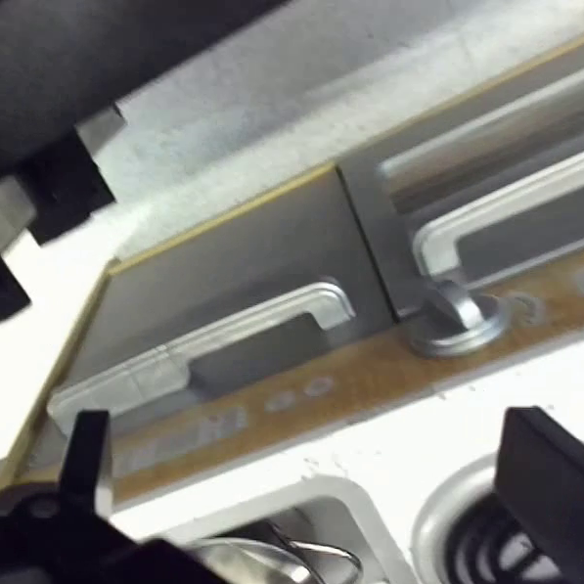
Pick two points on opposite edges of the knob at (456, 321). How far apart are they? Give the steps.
True size ≈ 3.8 cm
Opposite edges: (444, 357), (468, 292)
Size in pixels = √((468 − 444)² + (357 − 292)²) = 69 px
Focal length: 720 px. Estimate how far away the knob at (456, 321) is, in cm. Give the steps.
Depth = focal length × true size ÷ size in pixels = 720 × 3.8 ÷ 69 = 39.7 cm
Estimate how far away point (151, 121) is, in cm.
88.5
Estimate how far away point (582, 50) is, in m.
0.701
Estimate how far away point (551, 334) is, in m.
0.365
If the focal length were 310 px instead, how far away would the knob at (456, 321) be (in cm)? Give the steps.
Depth = focal length × true size ÷ size in pixels = 310 × 3.8 ÷ 69 = 17.1 cm
